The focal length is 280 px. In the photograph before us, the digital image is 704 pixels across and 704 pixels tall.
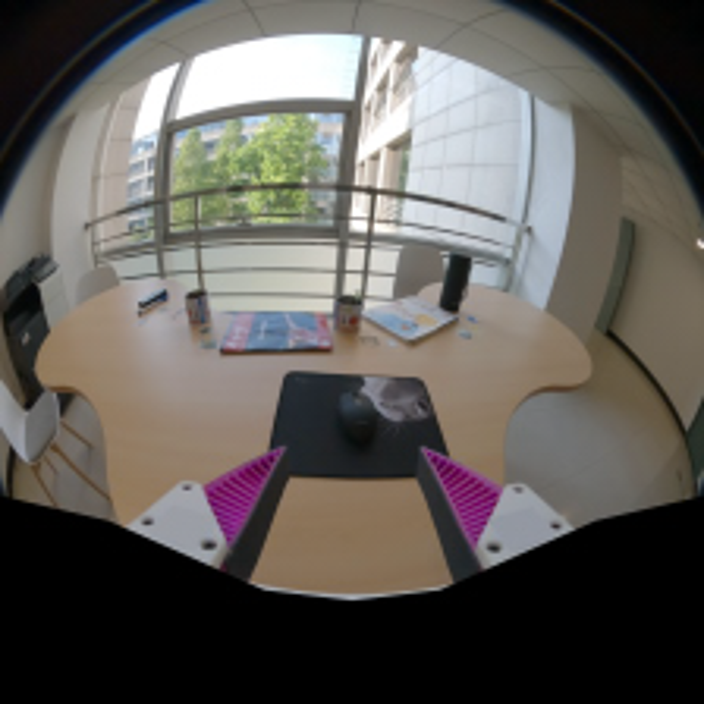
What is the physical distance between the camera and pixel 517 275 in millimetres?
2089

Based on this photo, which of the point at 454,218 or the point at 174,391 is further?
the point at 454,218

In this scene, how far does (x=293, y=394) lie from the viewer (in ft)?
1.72

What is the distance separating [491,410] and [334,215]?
5.816 ft

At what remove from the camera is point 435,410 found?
1.720ft

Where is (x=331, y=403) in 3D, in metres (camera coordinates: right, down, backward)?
(-0.039, 0.099, -0.513)

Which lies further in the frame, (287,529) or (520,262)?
(520,262)

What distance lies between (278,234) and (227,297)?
0.67m

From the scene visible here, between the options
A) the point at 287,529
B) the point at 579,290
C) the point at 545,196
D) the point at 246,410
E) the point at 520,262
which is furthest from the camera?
the point at 520,262

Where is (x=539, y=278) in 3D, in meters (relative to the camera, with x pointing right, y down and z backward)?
(1.523, -0.596, -1.807)

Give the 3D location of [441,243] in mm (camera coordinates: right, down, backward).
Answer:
(740, -893, -2082)

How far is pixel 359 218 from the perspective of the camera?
1791mm

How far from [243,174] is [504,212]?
7.563 feet

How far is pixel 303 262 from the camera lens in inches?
79.13

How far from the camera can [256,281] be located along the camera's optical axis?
6.689 feet

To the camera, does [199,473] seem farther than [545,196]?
No

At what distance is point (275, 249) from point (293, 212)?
1.053 ft

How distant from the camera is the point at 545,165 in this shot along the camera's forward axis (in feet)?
4.68

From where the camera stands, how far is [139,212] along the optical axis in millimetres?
1543

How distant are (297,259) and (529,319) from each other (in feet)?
5.39

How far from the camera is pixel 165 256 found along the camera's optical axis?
179.6 cm

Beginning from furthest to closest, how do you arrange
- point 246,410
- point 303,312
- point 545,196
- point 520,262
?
1. point 520,262
2. point 545,196
3. point 303,312
4. point 246,410

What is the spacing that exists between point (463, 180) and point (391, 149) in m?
1.23
